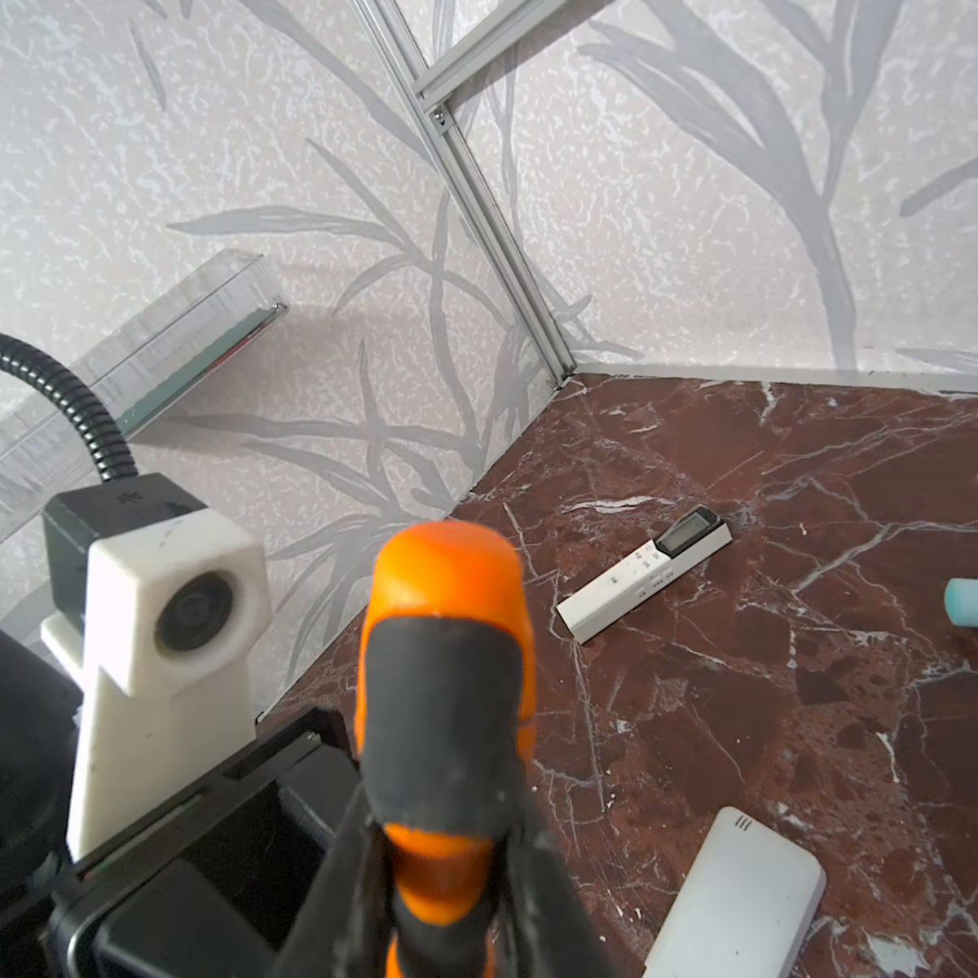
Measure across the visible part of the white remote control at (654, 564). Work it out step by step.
Real size ≈ 15.1 cm
Edges: (567, 625), (720, 519)
Size in the image = √((720 − 567)² + (625 − 519)²) = 186 px
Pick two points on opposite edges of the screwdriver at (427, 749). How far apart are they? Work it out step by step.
Real size ≈ 2.1 cm
Edges: (359, 749), (534, 749)
Size in the image = 534 − 359 = 175 px
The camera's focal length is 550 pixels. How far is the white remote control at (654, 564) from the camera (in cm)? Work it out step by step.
Depth = focal length × real size ÷ size in the image = 550 × 15.1 ÷ 186 = 44.7 cm
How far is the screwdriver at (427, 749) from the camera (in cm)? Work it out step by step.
Depth = focal length × real size ÷ size in the image = 550 × 2.1 ÷ 175 = 6.6 cm
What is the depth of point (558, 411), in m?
0.761
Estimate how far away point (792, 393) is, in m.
0.535
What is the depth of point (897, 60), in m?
0.371
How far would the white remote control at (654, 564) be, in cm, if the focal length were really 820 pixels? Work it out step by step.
Depth = focal length × real size ÷ size in the image = 820 × 15.1 ÷ 186 = 66.6 cm
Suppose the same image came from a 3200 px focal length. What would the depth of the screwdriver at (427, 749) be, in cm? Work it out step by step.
Depth = focal length × real size ÷ size in the image = 3200 × 2.1 ÷ 175 = 38.4 cm
